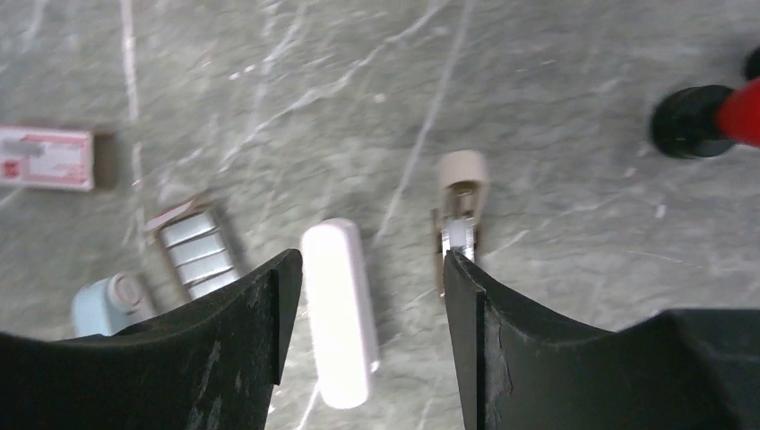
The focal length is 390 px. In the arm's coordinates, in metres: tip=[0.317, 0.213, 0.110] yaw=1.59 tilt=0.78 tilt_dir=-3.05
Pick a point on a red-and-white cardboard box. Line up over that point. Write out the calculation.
Red-and-white cardboard box: at (46, 154)
Going straight down, the gripper lands at: (390, 227)
Offset right in the image ≈ -0.216 m
Offset up in the image ≈ 0.046 m
Image right, in the arm's axes = (cos(yaw), sin(yaw)) = (cos(1.59), sin(1.59)) = (-0.019, 1.000)
Image up, in the arm's axes = (-sin(yaw), cos(yaw)) = (-1.000, -0.019)
Move = offset right × image right + offset up × image up = -0.216 × (-0.019, 1.000) + 0.046 × (-1.000, -0.019) = (-0.042, -0.217) m
Goal = tip + move = (0.317, 0.213) + (-0.042, -0.217) = (0.275, -0.004) m
Length of the move = √((-0.042)² + (-0.217)²) = 0.221 m
Lined up already (within 0.02 m)? 0.221 ≥ 0.02, so no
